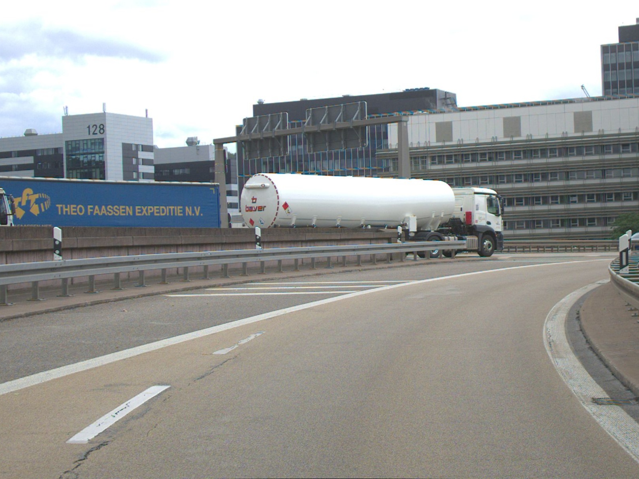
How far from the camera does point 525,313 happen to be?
22.9 m

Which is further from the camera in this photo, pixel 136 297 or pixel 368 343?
pixel 136 297

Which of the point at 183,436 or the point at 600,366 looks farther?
the point at 600,366

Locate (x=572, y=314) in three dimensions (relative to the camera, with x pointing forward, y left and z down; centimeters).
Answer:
(2290, -423, 125)

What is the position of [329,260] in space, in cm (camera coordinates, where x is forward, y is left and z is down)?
(4257, -32, 64)

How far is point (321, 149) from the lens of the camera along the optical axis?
76051 mm

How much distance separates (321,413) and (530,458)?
239 cm

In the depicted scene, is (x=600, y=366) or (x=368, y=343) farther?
(x=368, y=343)

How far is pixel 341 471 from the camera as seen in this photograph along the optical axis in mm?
8413

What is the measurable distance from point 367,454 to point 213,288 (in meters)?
20.1

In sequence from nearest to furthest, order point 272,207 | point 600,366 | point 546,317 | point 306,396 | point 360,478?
point 360,478 → point 306,396 → point 600,366 → point 546,317 → point 272,207

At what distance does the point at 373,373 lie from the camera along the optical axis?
13.7 m

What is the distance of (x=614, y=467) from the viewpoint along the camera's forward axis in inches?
338

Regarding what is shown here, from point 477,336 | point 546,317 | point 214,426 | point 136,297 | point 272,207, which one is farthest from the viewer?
point 272,207

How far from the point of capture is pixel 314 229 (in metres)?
46.4

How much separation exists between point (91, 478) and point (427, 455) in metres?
2.28

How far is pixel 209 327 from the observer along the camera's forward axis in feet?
62.1

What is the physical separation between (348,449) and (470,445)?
89 centimetres

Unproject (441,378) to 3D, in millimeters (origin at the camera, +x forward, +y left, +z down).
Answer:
(13381, -1191, 1353)

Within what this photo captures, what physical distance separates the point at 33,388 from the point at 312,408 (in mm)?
2670

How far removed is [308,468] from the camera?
853 cm

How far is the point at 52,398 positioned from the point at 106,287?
1414cm

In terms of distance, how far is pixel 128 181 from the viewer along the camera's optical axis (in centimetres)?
6527
